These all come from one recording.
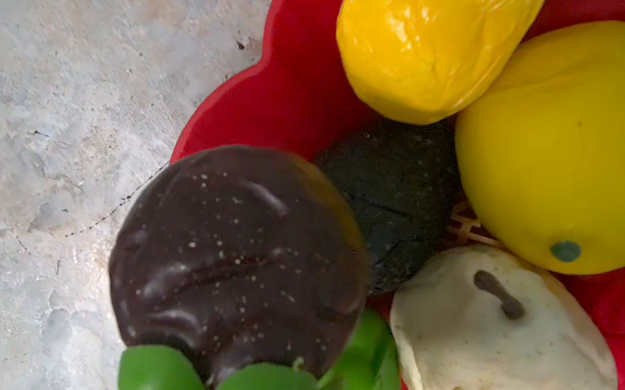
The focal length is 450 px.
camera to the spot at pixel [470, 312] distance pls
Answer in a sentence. The camera sees the spot at pixel [470, 312] at a depth of 0.138 meters.
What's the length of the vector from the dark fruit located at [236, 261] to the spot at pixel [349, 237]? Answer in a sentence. Taking depth into account, the dark fruit located at [236, 261] and the spot at pixel [349, 237] are 0.028 meters apart.
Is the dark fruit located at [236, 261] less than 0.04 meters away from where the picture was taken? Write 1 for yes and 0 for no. 0
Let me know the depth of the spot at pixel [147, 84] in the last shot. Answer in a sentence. Relative to the camera, the spot at pixel [147, 84] in the last shot sits at a depth of 0.207 meters.
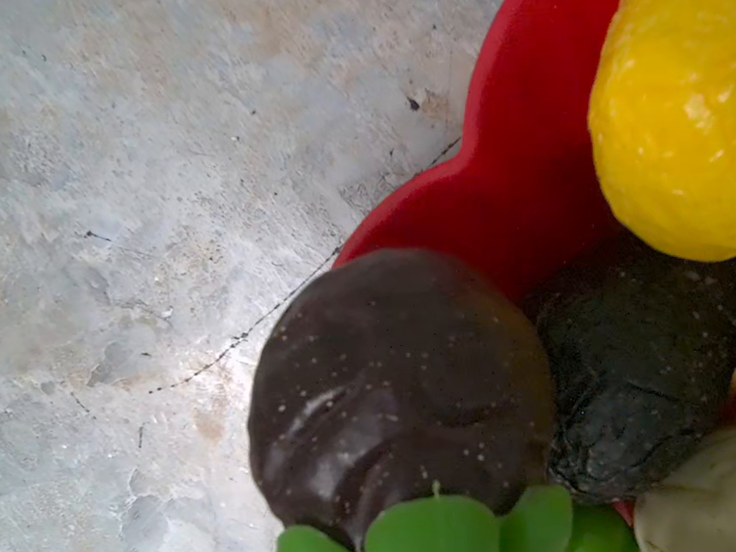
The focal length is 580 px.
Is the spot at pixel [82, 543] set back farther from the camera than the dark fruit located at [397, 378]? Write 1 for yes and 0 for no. 1
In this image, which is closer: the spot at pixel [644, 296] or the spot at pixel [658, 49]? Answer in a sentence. Looking at the spot at pixel [644, 296] and the spot at pixel [658, 49], what sits nearer the lens is the spot at pixel [658, 49].
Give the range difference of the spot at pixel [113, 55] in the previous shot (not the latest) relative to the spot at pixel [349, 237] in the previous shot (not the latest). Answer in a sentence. The camera's distance to the spot at pixel [113, 55] in the previous shot (not the latest) is greater than its distance to the spot at pixel [349, 237] in the previous shot (not the latest) by 0.102 meters.
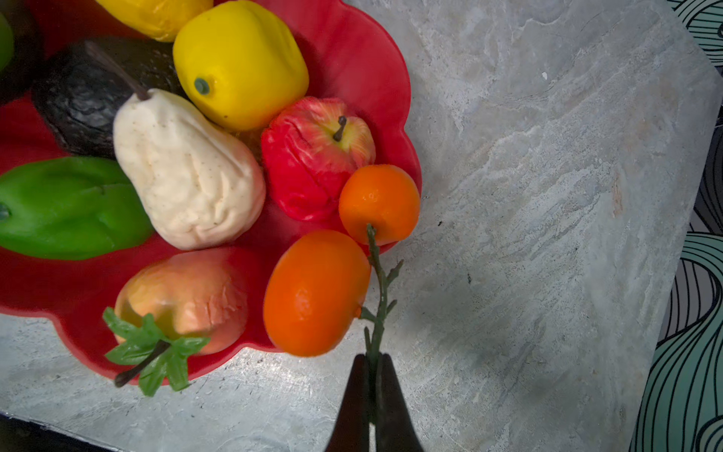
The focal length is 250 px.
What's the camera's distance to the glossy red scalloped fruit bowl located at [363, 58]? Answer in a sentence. The range from the camera to the glossy red scalloped fruit bowl located at [363, 58] is 0.185 meters.
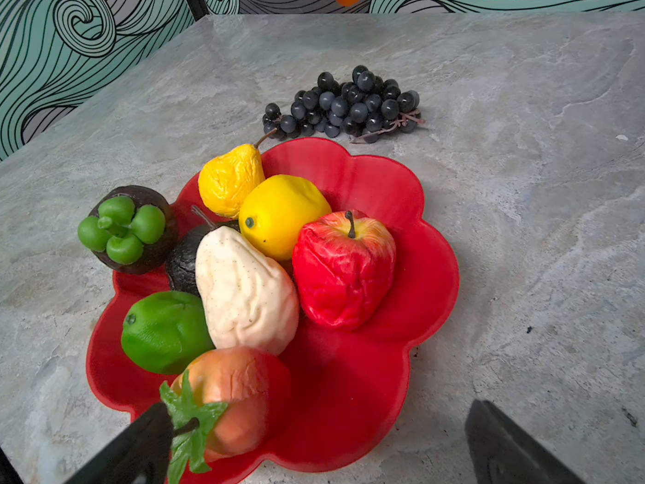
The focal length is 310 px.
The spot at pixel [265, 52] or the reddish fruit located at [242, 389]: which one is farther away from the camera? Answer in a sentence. In this photo, of the spot at pixel [265, 52] and the reddish fruit located at [242, 389], the more distant one is the spot at pixel [265, 52].
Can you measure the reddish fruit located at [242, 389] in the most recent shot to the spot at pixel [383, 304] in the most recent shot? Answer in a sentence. The spot at pixel [383, 304] in the most recent shot lies at a distance from the reddish fruit located at [242, 389] in the most recent shot of about 0.112 meters.
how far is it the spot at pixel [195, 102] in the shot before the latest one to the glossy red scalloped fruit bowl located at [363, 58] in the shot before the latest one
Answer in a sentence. Measured point to point, the spot at pixel [195, 102] in the shot before the latest one and the glossy red scalloped fruit bowl located at [363, 58] in the shot before the latest one are 0.114 meters apart.
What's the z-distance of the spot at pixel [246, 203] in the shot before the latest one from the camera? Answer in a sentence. Seen from the camera, the spot at pixel [246, 203] in the shot before the latest one lies at a depth of 0.138 meters.
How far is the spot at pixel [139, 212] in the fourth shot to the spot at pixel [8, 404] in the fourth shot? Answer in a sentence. The spot at pixel [139, 212] in the fourth shot and the spot at pixel [8, 404] in the fourth shot sit about 0.198 meters from each other.
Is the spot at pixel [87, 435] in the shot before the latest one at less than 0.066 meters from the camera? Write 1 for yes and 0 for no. 0
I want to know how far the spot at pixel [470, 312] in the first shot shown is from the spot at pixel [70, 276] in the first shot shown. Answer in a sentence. The vector from the spot at pixel [470, 312] in the first shot shown to the spot at pixel [70, 276] in the first shot shown has a length of 0.186 meters.
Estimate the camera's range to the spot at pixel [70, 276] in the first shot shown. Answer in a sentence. The range from the camera to the spot at pixel [70, 276] in the first shot shown is 0.214 meters.
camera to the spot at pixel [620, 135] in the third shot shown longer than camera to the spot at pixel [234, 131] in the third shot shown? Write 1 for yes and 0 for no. 1
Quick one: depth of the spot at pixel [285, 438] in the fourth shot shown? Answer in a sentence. The spot at pixel [285, 438] in the fourth shot shown sits 0.163 meters from the camera.
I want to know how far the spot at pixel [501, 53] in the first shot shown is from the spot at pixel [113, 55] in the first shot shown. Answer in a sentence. The distance separating the spot at pixel [501, 53] in the first shot shown and the spot at pixel [113, 55] in the first shot shown is roughly 0.165 meters.
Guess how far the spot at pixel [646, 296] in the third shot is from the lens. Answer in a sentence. As far as I can tell, the spot at pixel [646, 296] in the third shot is 0.330 meters from the camera.
